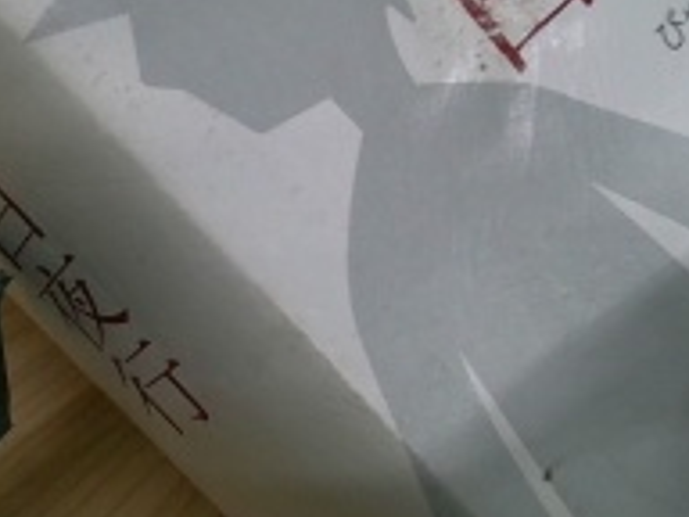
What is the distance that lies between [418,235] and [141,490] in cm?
8.0

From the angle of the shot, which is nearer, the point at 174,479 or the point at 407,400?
the point at 407,400

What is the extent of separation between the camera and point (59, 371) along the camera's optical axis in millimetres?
136

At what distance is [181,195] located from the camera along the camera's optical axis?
0.070 metres

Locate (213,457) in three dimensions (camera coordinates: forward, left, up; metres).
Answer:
(0.099, 0.017, -0.025)

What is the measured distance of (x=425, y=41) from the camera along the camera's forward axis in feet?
0.262

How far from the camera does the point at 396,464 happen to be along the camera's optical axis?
0.076 m

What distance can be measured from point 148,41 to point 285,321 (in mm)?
29

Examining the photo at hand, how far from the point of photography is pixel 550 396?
8.2cm

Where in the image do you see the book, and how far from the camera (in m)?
[252, 95], 0.073 m

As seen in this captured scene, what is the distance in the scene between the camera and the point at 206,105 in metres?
0.071

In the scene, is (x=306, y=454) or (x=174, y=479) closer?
(x=306, y=454)

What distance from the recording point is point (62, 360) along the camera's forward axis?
0.137 meters

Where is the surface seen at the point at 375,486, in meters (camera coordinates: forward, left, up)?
(0.078, -0.003, -0.022)

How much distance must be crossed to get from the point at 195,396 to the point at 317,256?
0.096 feet

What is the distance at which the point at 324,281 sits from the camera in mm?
74

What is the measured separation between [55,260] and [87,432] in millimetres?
61

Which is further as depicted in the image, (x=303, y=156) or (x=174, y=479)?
(x=174, y=479)
